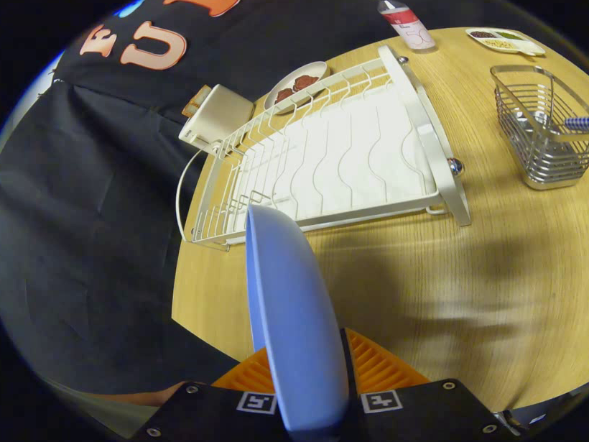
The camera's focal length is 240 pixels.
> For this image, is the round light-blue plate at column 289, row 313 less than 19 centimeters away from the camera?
yes
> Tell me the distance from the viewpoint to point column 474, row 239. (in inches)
6.8 inches
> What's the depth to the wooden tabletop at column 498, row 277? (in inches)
5.7 inches
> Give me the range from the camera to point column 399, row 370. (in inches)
3.0 inches
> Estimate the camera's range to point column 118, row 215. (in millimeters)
748 millimeters
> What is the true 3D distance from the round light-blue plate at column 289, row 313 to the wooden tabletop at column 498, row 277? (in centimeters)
19.4 centimeters
